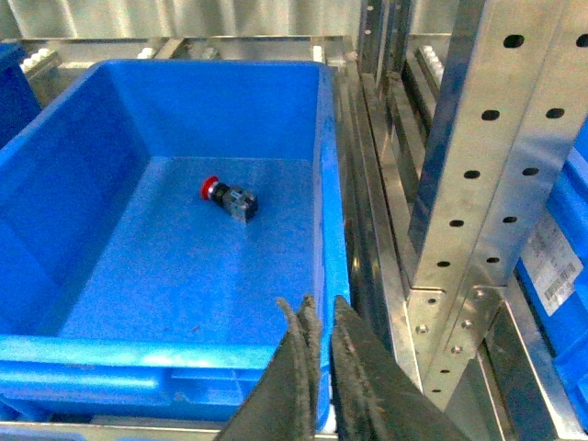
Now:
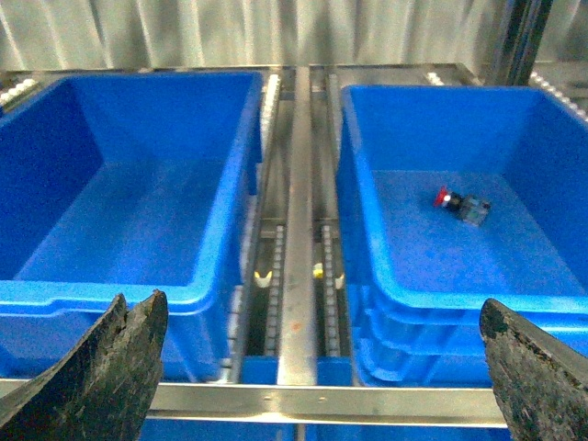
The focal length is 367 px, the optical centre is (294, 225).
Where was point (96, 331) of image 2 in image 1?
on the gripper
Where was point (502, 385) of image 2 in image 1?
on the gripper
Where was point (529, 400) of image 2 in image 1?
on the gripper
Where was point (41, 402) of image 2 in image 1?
on the gripper
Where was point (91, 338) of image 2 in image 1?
on the gripper
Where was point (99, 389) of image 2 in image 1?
on the gripper
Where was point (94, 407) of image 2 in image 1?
on the gripper
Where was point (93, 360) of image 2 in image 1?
on the gripper
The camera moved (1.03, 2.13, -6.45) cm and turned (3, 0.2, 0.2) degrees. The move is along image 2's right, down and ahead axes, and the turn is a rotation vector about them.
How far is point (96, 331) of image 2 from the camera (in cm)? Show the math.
Same point in image 1: it moves with the camera, so can't triangulate
Estimated depth ≈ 7.8 cm
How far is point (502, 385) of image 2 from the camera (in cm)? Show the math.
Same point in image 1: it moves with the camera, so can't triangulate
Estimated depth ≈ 9.0 cm
